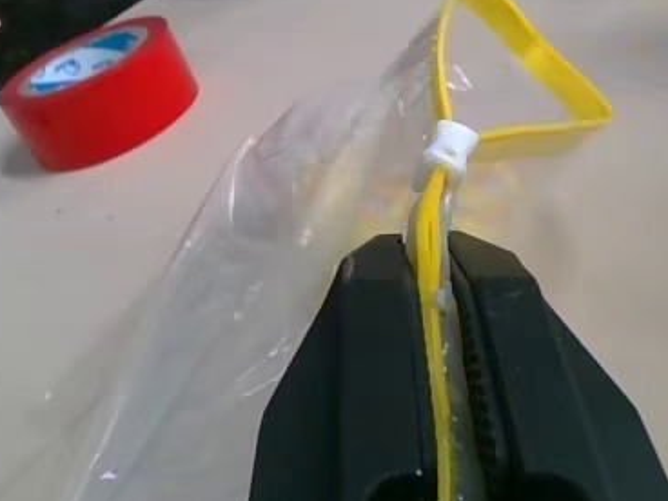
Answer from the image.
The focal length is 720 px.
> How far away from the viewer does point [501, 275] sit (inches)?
3.1
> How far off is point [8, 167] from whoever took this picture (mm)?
442
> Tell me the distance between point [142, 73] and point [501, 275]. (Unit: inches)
13.8
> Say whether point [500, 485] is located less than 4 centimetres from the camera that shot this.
No
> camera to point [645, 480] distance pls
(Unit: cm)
6.2
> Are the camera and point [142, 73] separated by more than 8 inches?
Yes
